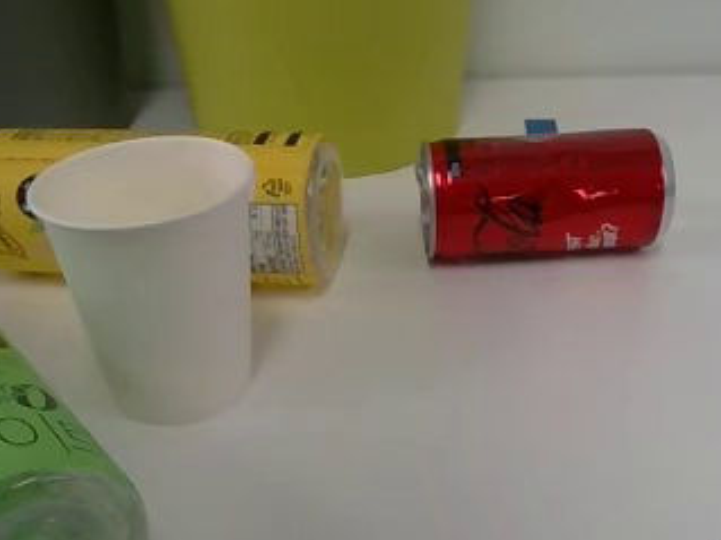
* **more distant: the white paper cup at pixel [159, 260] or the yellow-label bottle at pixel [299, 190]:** yellow-label bottle
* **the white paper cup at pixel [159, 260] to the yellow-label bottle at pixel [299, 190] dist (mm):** 95
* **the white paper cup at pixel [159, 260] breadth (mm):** 59
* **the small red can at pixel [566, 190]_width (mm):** 51
